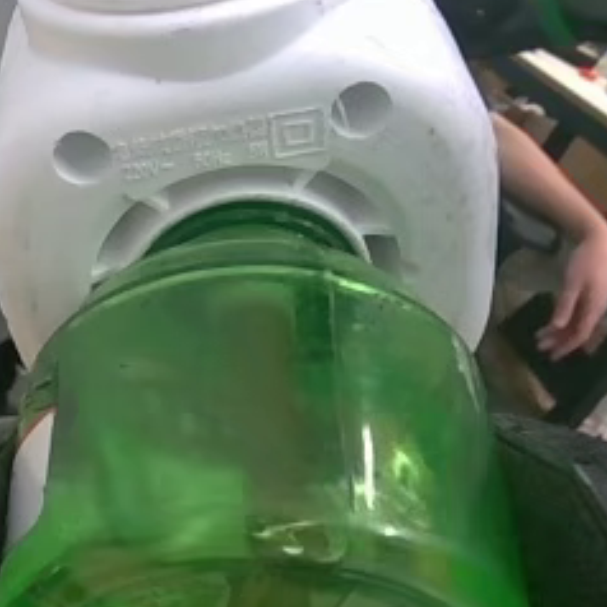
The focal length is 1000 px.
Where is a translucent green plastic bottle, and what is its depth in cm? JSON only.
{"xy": [266, 557], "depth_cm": 6.8}
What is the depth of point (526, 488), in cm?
8.0
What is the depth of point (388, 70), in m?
0.089
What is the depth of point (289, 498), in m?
0.069
